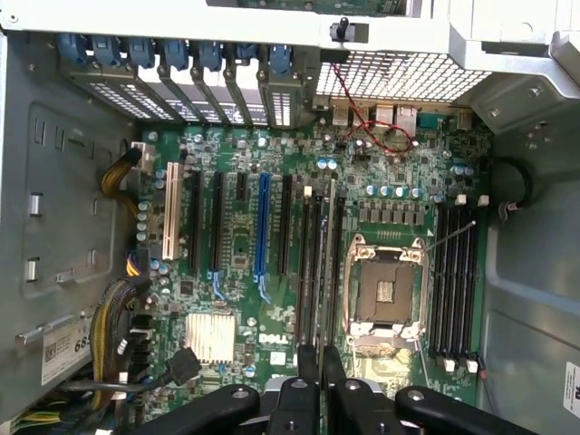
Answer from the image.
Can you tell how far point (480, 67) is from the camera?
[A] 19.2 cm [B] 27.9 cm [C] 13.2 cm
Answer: A
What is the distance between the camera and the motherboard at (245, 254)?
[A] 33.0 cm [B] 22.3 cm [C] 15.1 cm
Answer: A
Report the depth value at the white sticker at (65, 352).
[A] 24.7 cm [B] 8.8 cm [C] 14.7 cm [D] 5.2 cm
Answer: A
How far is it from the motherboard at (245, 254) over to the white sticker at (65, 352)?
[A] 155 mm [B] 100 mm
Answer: A
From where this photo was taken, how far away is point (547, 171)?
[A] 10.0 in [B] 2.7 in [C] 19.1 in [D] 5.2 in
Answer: A
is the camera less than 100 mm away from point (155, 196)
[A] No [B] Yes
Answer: A
